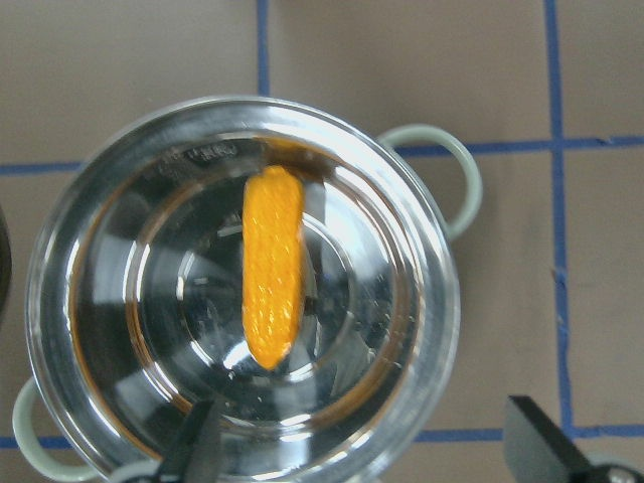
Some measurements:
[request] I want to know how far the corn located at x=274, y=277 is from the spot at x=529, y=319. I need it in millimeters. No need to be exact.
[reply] Approximately 236 mm.
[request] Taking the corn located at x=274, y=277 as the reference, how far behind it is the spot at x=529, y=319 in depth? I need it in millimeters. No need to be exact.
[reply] My estimate is 77 mm.
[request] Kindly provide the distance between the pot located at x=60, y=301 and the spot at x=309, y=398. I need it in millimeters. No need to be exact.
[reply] Straight line: 191 mm.
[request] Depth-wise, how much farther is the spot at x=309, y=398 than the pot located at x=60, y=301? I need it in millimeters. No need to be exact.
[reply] My estimate is 60 mm.
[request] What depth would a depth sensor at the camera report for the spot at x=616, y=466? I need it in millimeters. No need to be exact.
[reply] Its depth is about 103 mm.
